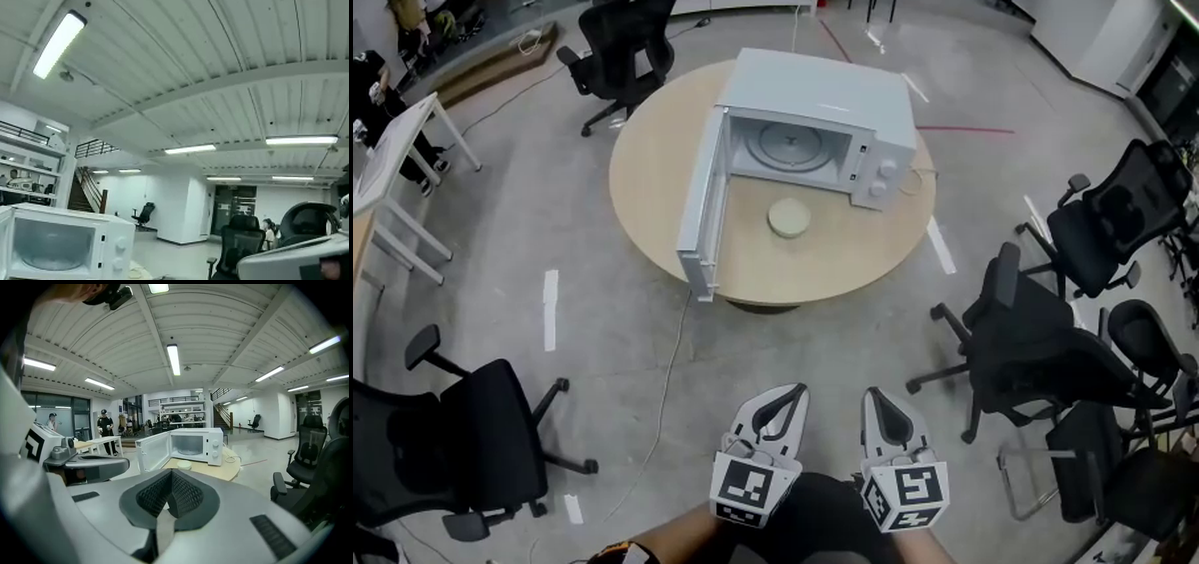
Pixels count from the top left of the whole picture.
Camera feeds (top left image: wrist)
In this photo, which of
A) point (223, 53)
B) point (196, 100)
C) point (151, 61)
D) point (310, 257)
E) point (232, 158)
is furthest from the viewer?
point (232, 158)

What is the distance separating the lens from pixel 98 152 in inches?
217.26

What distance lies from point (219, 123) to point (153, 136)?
1.68 metres

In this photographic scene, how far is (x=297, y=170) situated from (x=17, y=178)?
22.435ft

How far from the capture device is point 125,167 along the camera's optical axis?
549.1 cm

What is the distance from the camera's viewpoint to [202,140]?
4361 mm

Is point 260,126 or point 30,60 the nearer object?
point 30,60

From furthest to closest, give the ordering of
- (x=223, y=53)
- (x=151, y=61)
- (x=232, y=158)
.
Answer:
(x=232, y=158), (x=151, y=61), (x=223, y=53)

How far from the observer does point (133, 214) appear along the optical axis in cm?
509.9

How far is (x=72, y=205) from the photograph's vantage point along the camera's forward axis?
5160 mm

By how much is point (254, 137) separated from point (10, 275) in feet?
14.07

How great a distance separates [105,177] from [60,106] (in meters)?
3.00

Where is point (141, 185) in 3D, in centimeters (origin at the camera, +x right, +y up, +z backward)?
(-108.8, -149.5, -554.7)

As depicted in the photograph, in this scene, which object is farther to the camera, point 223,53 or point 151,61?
point 151,61

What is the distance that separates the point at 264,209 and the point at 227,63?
181.84 inches

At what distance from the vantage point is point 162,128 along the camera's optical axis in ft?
13.12

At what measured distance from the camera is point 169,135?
13.997ft

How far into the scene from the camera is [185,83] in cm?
266.9

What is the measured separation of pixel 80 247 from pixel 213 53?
2308 millimetres

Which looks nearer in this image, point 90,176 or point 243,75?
point 243,75

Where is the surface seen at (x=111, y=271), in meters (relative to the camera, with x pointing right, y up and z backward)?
(-0.228, -0.456, -0.467)

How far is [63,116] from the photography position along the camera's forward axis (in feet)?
11.24

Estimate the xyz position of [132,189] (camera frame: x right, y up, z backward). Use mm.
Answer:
(-1395, -1598, -5475)
